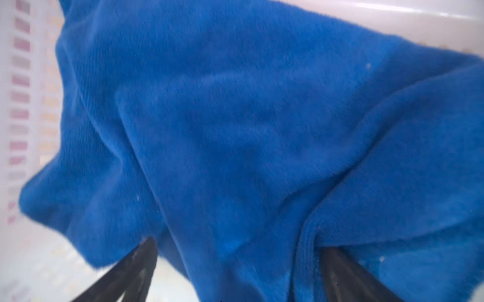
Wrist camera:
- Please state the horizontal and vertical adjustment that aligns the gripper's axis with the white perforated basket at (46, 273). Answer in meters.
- Go 0.19 meters left and 0.09 meters down.
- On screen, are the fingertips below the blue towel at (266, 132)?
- Yes.
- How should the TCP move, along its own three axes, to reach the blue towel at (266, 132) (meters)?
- The gripper should go 0.02 meters right, 0.05 meters up and 0.03 meters forward.
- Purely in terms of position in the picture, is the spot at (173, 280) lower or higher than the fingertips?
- The spot at (173, 280) is lower in the picture.
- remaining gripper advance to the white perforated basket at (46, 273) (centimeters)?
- About 4 centimeters.
